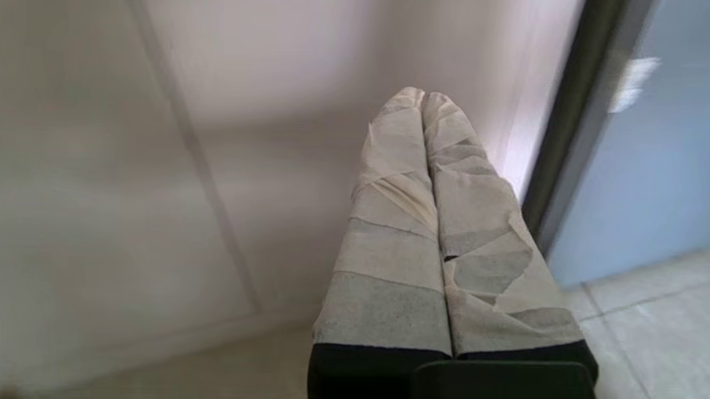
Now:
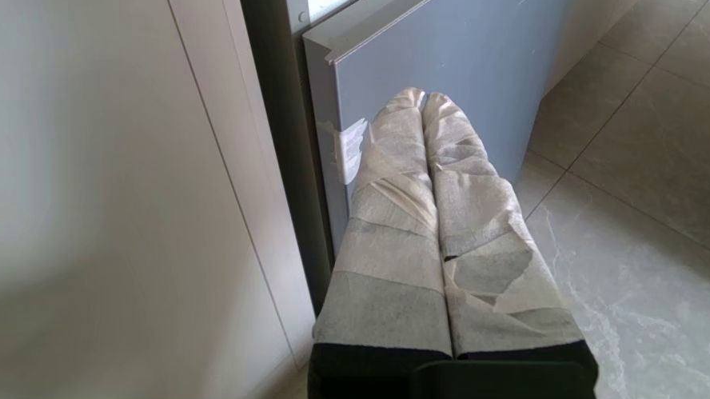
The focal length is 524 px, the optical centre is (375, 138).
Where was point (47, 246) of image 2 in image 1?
[278, 103]
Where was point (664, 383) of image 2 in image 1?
out of view
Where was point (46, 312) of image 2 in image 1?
[259, 159]
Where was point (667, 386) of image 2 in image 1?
out of view
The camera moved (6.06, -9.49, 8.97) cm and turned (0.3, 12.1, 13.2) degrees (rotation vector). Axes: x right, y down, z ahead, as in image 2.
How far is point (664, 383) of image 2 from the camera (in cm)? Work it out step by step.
In image 1: out of view, so can't triangulate
Estimated depth ≈ 108.3 cm
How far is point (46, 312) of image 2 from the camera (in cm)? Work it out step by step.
In image 1: (259, 159)
Lens distortion: small
Without the rotation = (259, 159) rotated by (-0.3, -12.1, -13.2) degrees = (145, 205)
Shift in y = 205 − 312 = -107 px
Pixels from centre = 205 − 138 = 67 px
Depth = (focal length × move down − pixels from centre × move ahead) ÷ shift = (524 × (-9.49) − 67 × 8.97) ÷ (-107) = (-4972.76 − 600.99) ÷ (-107) = -5573.75 ÷ (-107) = 52.1 cm
